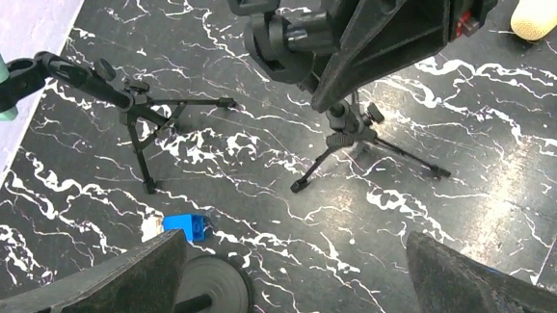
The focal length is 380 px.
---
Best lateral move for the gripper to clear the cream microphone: left.
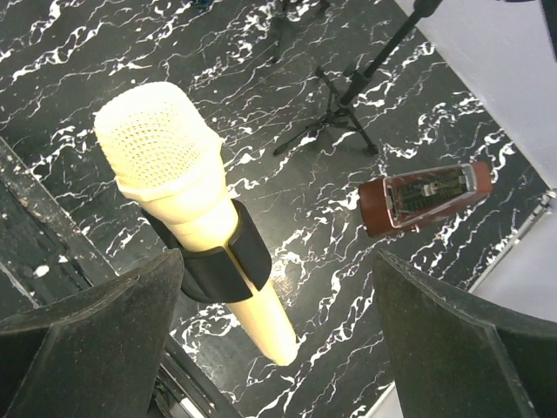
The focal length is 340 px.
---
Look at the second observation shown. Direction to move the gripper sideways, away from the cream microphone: right.
